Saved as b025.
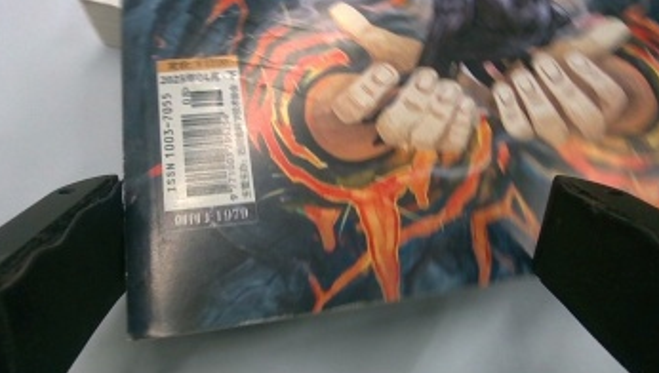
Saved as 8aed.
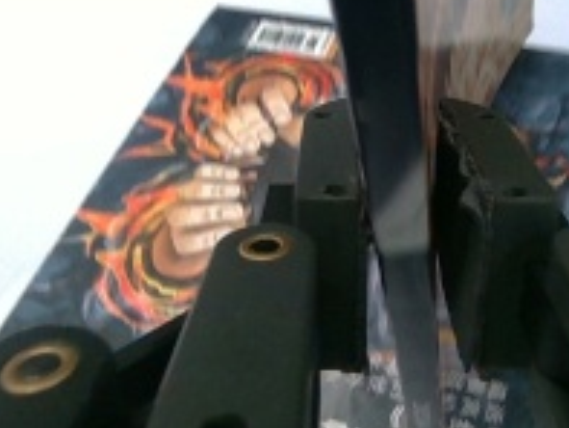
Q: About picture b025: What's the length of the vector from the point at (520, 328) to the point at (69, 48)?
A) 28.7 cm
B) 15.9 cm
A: B)
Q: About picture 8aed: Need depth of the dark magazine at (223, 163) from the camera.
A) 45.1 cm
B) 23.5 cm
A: B)
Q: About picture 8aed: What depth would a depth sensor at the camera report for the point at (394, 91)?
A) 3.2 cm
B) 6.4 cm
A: B)
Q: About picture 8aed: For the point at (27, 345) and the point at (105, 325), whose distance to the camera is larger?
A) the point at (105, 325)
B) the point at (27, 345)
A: A)
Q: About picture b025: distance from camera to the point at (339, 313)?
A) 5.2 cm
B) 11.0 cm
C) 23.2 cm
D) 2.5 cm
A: B)
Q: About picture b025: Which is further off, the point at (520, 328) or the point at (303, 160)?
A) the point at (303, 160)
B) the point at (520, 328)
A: B)
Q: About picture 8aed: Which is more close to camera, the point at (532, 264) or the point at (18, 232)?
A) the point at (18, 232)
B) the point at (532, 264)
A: B)
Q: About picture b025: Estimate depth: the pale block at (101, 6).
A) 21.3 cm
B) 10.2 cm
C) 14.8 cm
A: B)
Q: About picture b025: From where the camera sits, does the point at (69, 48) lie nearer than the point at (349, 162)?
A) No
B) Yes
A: A)
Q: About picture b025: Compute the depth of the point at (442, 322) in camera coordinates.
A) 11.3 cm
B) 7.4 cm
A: A)
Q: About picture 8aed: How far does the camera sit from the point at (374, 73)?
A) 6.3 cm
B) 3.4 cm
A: A)
